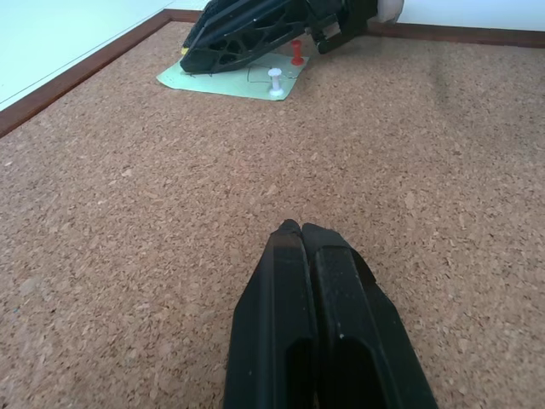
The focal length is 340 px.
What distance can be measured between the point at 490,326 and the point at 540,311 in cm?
1.5

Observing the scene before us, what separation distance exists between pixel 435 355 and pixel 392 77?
0.473 ft

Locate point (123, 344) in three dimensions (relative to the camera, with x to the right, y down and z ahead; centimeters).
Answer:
(-4.1, 3.7, 8.9)

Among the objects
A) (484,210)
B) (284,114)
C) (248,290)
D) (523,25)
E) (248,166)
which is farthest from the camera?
(523,25)

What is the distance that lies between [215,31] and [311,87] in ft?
0.192

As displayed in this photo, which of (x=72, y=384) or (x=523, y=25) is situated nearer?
(x=72, y=384)

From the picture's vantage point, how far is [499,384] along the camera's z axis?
0.254ft

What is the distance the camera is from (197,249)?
0.357ft

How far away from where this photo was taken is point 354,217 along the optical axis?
11.4 cm

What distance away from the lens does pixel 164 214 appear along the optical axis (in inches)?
4.73

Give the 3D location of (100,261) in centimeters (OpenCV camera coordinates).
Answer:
(-5.7, 1.8, 10.8)

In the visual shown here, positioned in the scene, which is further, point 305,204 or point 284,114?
point 284,114

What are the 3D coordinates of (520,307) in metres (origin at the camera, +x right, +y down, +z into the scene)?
(0.068, 0.027, 0.089)

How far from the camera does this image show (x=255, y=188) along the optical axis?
12.6cm

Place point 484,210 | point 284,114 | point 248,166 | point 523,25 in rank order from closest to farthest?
1. point 484,210
2. point 248,166
3. point 284,114
4. point 523,25

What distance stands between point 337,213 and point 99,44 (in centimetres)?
26.2

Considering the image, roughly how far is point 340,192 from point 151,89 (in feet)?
0.413

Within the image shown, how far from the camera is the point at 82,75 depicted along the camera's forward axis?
0.198 m

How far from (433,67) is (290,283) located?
16.7cm

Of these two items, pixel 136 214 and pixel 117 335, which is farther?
pixel 136 214

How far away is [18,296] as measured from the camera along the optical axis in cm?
10.1

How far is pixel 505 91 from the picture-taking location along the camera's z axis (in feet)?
0.525

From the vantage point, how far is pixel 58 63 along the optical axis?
0.813 feet
